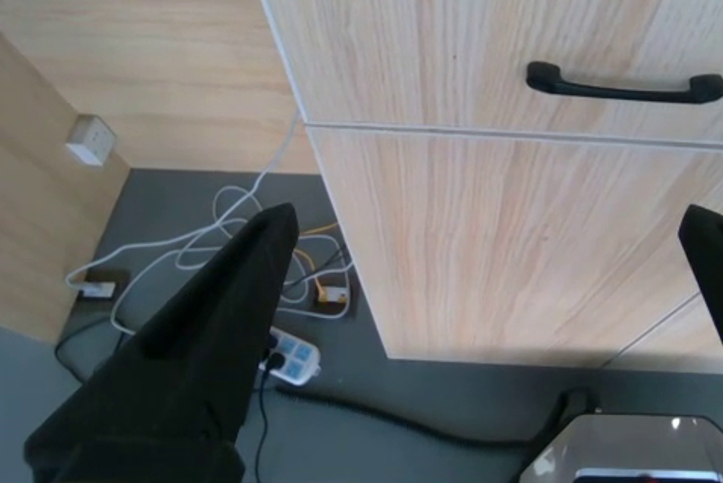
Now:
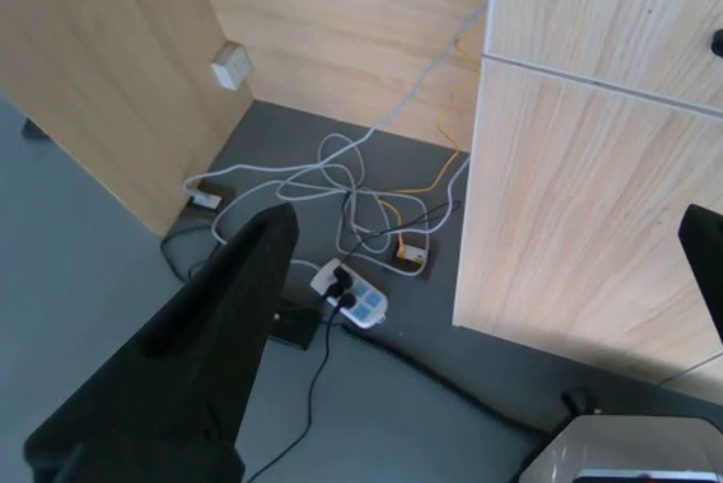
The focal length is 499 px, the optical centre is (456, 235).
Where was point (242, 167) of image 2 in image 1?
[130, 247]
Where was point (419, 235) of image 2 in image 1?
[337, 274]
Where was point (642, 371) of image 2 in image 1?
[582, 360]
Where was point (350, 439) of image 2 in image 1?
out of view
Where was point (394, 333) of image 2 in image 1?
[333, 382]
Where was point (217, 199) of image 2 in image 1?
[110, 286]
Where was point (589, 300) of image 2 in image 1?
[507, 314]
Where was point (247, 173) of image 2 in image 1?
[137, 252]
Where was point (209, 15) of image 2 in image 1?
[49, 93]
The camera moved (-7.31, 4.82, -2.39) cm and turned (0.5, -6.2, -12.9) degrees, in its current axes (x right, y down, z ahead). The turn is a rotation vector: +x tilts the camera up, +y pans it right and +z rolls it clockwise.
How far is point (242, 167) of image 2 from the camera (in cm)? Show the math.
Same point in image 1: (130, 247)
Lens distortion: small
Without the rotation = (130, 247) rotated by (-0.5, 6.2, 12.9) degrees = (207, 188)
Disparity in x = 207 - 242 = -35 px
Pixels from centre = 207 - 456 = -249 px
Depth = (focal length * move right - pixels from centre * move ahead) / disparity = (499 * (-7.31) - (-249) * (-2.39)) / (-35) = (-3647.69 - 595.11) / (-35) = -4242.8 / (-35) = 121.2 cm
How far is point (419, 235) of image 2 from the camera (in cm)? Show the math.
Same point in image 1: (337, 274)
Lens distortion: small
Without the rotation = (337, 274) rotated by (-0.5, 6.2, 12.9) degrees = (386, 256)
Disparity in x = 386 - 419 = -33 px
Pixels from centre = 386 - 456 = -70 px
Depth = (focal length * move right - pixels from centre * move ahead) / disparity = (499 * (-7.31) - (-70) * (-2.39)) / (-33) = (-3647.69 - 167.3) / (-33) = -3814.99 / (-33) = 115.6 cm
